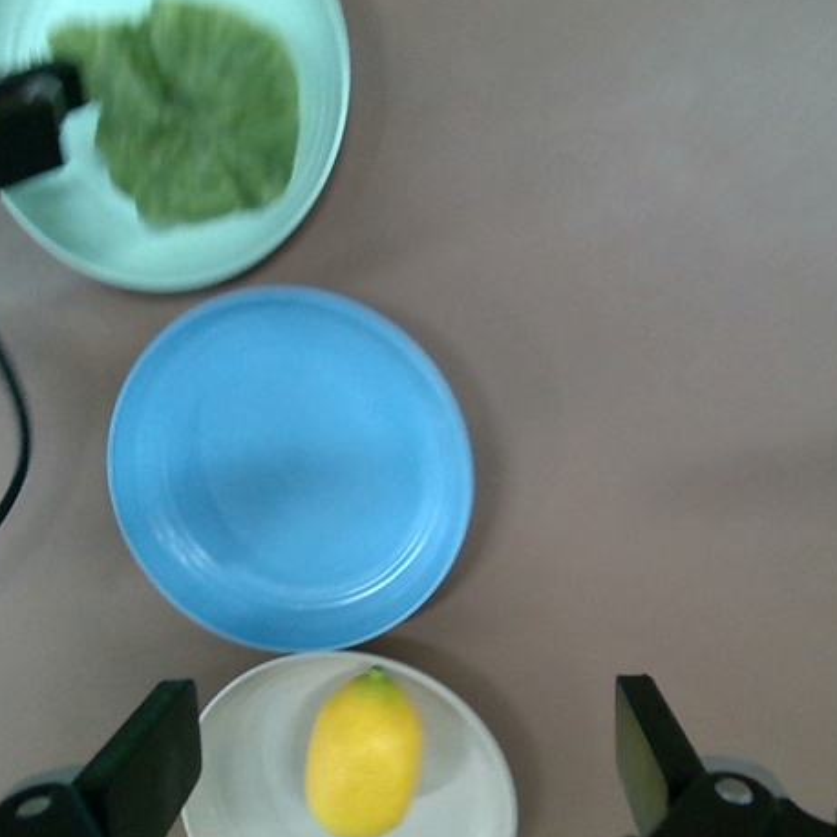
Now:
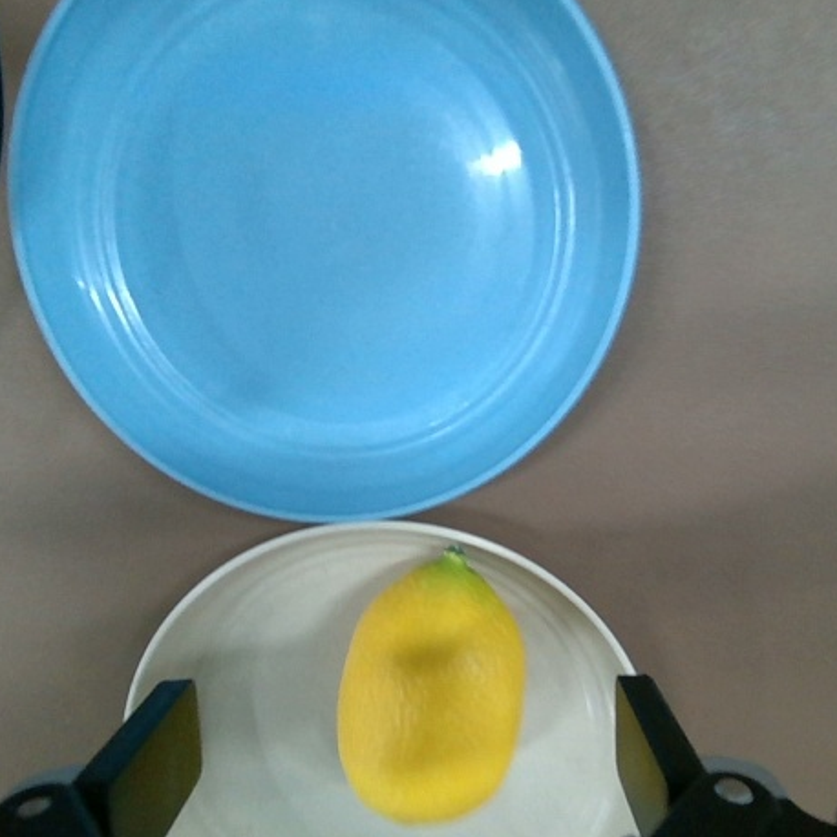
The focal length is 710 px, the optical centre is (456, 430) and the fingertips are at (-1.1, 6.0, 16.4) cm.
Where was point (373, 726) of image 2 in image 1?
[323, 780]
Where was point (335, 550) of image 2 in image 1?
[301, 669]
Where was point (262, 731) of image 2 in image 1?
[267, 781]
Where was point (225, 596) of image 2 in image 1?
[235, 699]
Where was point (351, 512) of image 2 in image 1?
[310, 647]
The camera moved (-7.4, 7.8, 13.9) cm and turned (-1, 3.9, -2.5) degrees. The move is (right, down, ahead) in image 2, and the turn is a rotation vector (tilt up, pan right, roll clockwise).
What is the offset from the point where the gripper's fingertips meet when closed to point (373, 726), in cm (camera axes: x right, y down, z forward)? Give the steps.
Same point in image 1: (323, 780)
Lens distortion: small
Without the rotation = (323, 780) rotated by (1, -3.9, 2.5) degrees = (259, 763)
Disparity in x = 259 - 373 = -114 px
Pixels from centre = 259 - 456 = -197 px
Depth = (focal length * move right - pixels from centre * move ahead) / disparity = (710 * (-7.4) - (-197) * 13.9) / (-114) = (-5254 - (-2738.3)) / (-114) = -2515.7 / (-114) = 22.1 cm
Right of the camera = (x - centre x) * depth / focal length = (373 - 456) * 22.1 / 710 = -2.6 cm
Down from the camera = (y - centre y) * depth / focal length = (726 - 430) * 22.1 / 710 = 9.2 cm
Offset = (right, down, depth) - fingertips = (-2.6, 9.2, 22.1) - (-1.1, 6.0, 16.4) = (-1.5, 3.2, 5.7) cm
Between the fingers? no
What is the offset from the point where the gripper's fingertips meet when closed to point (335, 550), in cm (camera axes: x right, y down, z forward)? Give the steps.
Same point in image 1: (301, 669)
Lens distortion: small
Without the rotation = (301, 669) rotated by (1, -3.9, 2.5) degrees = (240, 651)
Disparity in y = 651 - 550 = 101 px
Pixels from centre = 651 - 430 = 221 px
Depth = (focal length * move down - pixels from centre * move ahead) / disparity = (710 * 7.8 - 221 * 13.9) / 101 = (5538 - 3071.9) / 101 = 2466.1 / 101 = 24.4 cm
Right of the camera = (x - centre x) * depth / focal length = (335 - 456) * 24.4 / 710 = -4.2 cm
Down from the camera = (y - centre y) * depth / focal length = (550 - 430) * 24.4 / 710 = 4.1 cm
Offset = (right, down, depth) - fingertips = (-4.2, 4.1, 24.4) - (-1.1, 6.0, 16.4) = (-3.1, -1.9, 8.0) cm
Between the fingers? no
